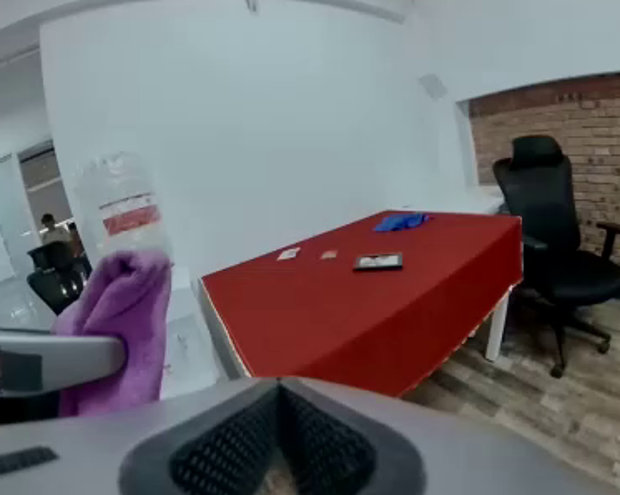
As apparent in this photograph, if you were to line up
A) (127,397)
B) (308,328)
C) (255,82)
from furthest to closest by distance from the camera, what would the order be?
(255,82), (308,328), (127,397)

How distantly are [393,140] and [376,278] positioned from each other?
121.9cm

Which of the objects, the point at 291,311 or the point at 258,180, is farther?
the point at 258,180

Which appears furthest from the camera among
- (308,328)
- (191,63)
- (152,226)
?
(191,63)

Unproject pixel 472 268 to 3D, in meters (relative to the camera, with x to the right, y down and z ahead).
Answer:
(0.497, 0.060, 0.713)

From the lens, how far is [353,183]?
1451 mm

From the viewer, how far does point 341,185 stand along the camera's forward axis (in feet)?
4.633

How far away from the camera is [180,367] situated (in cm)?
78.7

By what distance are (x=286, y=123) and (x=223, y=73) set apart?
392 mm

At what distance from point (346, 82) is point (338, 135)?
35.4 centimetres

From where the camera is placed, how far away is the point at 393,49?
1530mm

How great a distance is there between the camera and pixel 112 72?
74.6 cm

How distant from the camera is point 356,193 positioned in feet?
4.824

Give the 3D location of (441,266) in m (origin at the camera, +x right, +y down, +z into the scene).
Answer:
(0.384, 0.054, 0.706)

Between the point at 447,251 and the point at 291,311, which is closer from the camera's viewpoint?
the point at 291,311

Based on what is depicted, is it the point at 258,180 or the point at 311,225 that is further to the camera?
the point at 311,225

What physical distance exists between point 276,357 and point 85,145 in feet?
3.593

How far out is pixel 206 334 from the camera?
0.798 metres

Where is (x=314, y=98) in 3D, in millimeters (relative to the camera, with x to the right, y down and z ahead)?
(44, -806, 1262)

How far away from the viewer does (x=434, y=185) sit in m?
1.859

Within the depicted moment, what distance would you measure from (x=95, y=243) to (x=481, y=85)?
2.458 m

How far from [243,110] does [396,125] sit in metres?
1.041

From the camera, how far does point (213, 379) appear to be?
84.4 cm
